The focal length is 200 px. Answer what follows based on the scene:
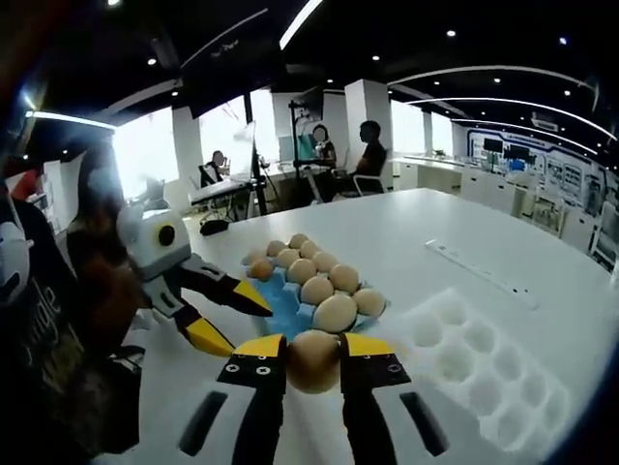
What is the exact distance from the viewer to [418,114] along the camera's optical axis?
16.612ft

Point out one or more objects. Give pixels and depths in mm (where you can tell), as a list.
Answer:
- blue egg tray (282,302): 262 mm
- white table (435,224): 529 mm
- white tray (484,368)
- brown egg (312,370): 98 mm
- white strip (479,270): 305 mm

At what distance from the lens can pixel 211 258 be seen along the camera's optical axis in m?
0.457

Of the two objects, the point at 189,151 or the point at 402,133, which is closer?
the point at 189,151

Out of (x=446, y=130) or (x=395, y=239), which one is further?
(x=446, y=130)

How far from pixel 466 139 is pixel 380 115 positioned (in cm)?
497.5

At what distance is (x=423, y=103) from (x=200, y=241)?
732.8 centimetres

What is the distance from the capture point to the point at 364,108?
359.8 cm

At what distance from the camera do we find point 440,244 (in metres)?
0.418

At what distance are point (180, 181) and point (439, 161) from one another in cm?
645.1

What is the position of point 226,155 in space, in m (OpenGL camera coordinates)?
(-1.887, 1.849, -3.908)

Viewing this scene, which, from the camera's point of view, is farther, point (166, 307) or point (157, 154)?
point (157, 154)

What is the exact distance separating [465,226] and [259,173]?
33.93 inches

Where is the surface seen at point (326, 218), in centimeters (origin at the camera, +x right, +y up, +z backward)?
(4.2, 6.7, -63.5)

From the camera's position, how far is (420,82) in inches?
132.15

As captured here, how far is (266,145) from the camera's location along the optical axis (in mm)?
4273

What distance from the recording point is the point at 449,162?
14.436 ft

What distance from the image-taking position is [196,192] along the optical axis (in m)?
0.815
